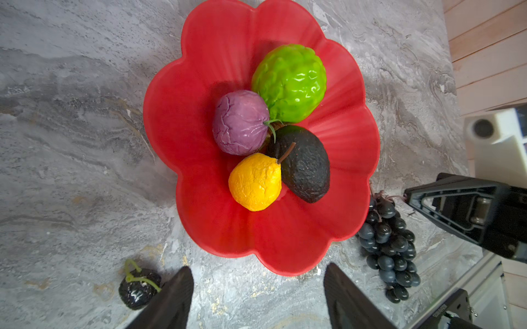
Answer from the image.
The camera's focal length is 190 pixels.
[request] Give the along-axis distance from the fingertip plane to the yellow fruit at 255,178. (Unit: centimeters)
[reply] roughly 8.3 centimeters
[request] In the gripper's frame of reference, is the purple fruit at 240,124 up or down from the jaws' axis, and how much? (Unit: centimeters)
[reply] up by 4.9 centimeters
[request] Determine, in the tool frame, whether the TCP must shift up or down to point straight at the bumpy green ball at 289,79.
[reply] up
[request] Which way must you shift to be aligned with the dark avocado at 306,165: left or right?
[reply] right
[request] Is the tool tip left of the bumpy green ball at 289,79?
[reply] yep
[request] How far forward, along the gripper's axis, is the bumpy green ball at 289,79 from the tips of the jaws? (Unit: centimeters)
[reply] roughly 12.2 centimeters
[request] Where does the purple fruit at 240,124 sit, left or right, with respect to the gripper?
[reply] left
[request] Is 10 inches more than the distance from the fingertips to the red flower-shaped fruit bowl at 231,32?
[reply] yep
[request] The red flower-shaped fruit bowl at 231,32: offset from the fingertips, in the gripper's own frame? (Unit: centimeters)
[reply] left by 2.3 centimeters / up by 11.8 centimeters / forward by 15.4 centimeters
